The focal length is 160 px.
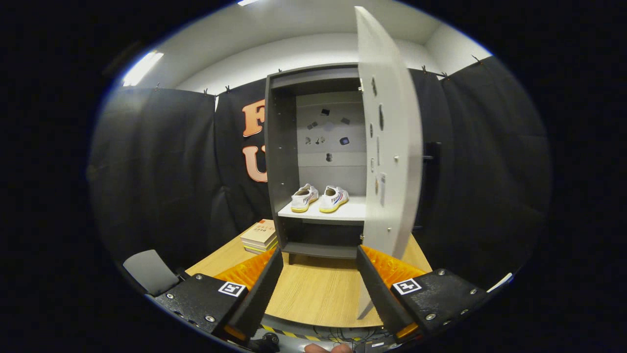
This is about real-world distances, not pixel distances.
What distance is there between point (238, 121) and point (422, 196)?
56.83 inches

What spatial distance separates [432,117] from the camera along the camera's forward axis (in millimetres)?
788

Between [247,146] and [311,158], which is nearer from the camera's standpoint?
[311,158]

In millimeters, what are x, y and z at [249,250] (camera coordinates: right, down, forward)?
(-374, 422, 749)

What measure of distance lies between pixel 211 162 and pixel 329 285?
1.199m

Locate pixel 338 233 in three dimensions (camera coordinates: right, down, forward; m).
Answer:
(0.100, 0.280, 0.743)

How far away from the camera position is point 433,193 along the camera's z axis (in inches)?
34.97

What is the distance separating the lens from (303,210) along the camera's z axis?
0.593 m

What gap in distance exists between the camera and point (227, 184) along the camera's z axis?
1.118 meters

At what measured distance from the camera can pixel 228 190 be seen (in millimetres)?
1129

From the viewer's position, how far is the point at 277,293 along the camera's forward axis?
0.474 metres

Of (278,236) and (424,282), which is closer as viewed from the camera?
(424,282)

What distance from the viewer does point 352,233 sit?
2.374ft

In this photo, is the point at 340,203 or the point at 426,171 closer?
the point at 340,203

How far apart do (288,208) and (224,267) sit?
0.506 metres

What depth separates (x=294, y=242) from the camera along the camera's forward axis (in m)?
0.681

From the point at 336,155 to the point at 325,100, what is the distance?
340 millimetres

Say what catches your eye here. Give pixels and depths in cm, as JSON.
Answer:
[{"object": "white shoes", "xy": [330, 201], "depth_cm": 61.3}, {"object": "shoe cabinet", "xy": [281, 162], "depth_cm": 64.0}]
